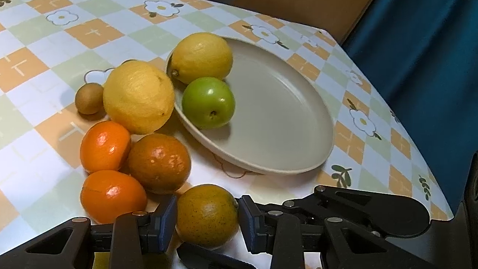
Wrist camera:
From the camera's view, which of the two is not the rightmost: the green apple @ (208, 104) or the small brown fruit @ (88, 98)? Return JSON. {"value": "the small brown fruit"}
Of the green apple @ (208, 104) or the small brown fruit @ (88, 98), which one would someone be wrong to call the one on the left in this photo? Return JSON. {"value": "the green apple"}
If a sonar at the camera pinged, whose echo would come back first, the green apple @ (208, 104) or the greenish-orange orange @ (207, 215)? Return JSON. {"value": "the greenish-orange orange"}
